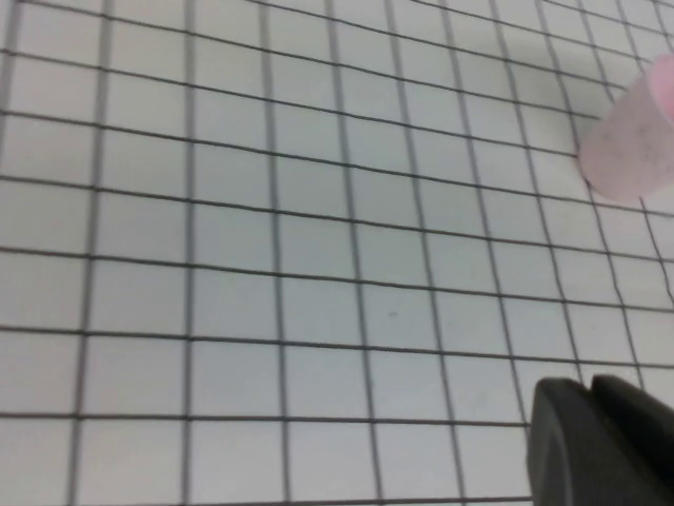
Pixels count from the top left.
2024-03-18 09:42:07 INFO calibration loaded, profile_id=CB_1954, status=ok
Which is the far one, the surface at (399, 438) or the surface at (90, 447)?
It's the surface at (399, 438).
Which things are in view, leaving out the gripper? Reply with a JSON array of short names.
["pink cup-like object", "white surface with grid lines"]
Is the surface at (536, 278) or the surface at (516, 43) the nearer one?
The surface at (536, 278) sits closer.
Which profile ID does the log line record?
The profile ID recorded is CB_1954.
Check whether the distance from the camera to the cup located at (637, 138) exceeds 30 cm.
yes
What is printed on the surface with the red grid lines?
The grid lines are dark, not red.
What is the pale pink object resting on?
A white surface with a grid
